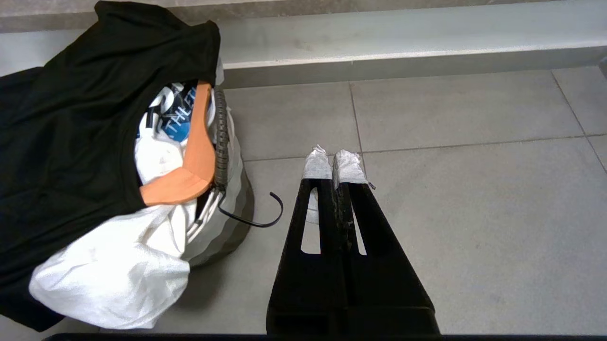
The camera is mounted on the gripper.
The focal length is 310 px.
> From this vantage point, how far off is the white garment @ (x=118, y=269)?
About 30.8 cm.
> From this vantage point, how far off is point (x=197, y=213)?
About 37.6 cm.
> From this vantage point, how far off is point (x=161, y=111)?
About 39.0 cm.
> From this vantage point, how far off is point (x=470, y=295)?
About 63.8 cm.
